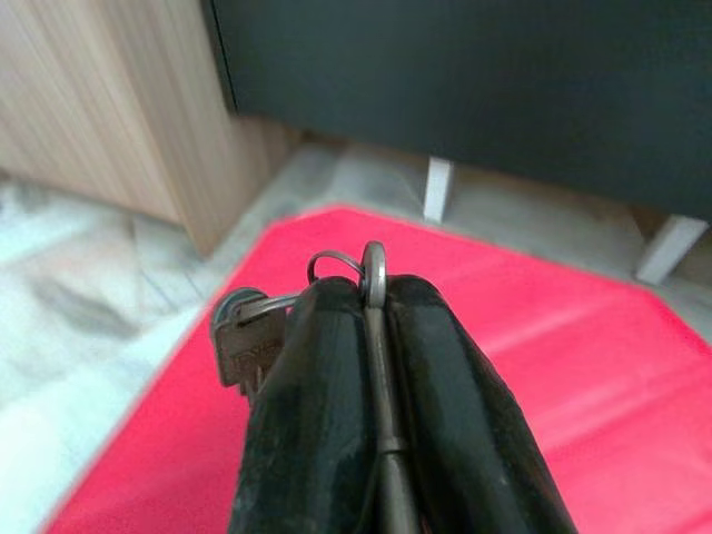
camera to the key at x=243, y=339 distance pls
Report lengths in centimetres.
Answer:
11.6 cm
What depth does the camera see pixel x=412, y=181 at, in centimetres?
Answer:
94.4 cm
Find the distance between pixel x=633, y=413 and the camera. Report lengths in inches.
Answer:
7.7 in
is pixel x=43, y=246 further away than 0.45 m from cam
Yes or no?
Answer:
yes
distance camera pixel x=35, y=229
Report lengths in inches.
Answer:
35.7 in
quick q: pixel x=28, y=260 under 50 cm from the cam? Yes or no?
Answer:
no
